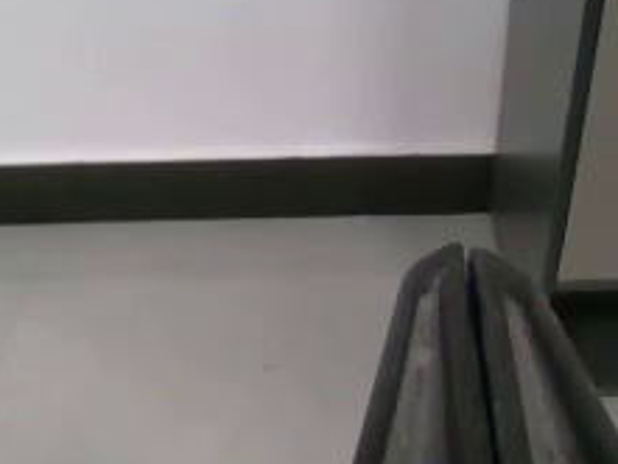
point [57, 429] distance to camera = 72 cm
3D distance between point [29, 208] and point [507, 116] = 45 cm
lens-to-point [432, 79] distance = 82 cm
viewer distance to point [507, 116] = 77 cm
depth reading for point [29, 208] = 89 cm
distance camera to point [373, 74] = 82 cm
